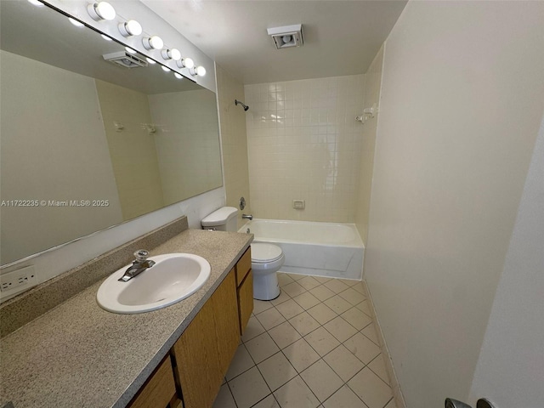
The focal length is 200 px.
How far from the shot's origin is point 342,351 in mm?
1417

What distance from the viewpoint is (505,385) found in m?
0.38

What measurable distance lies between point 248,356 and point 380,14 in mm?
2395

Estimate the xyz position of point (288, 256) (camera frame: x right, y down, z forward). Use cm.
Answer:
(19, 59, 231)

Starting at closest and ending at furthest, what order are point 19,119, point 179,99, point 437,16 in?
point 19,119 < point 437,16 < point 179,99

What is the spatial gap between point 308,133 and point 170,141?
5.65ft

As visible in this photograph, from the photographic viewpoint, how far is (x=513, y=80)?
0.48 meters

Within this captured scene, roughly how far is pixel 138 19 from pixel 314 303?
7.81 feet

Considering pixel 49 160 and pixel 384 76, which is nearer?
pixel 49 160

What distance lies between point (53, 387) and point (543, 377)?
39.1 inches

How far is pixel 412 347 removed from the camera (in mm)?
983

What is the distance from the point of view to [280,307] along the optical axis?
6.02 ft

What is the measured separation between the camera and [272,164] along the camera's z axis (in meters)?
2.79

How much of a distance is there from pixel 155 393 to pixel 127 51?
5.01 ft

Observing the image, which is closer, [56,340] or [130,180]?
[56,340]

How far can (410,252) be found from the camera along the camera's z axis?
103 centimetres

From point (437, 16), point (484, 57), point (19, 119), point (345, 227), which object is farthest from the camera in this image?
point (345, 227)

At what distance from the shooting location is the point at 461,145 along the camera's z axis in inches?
26.0

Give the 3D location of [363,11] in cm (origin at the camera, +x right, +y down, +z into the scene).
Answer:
(56, -118, 125)

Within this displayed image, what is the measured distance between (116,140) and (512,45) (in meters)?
1.48

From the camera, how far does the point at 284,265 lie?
2365mm

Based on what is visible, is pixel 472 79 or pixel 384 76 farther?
pixel 384 76

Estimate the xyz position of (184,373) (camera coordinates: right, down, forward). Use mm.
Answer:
(-313, 608, 728)
